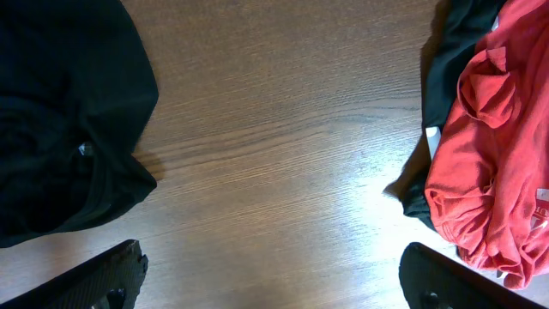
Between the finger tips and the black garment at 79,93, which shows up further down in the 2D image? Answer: The finger tips.
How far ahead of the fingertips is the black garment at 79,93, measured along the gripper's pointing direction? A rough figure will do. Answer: 19 centimetres.
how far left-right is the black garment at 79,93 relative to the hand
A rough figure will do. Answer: 18 centimetres to the left.
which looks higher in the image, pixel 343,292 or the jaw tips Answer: The jaw tips.
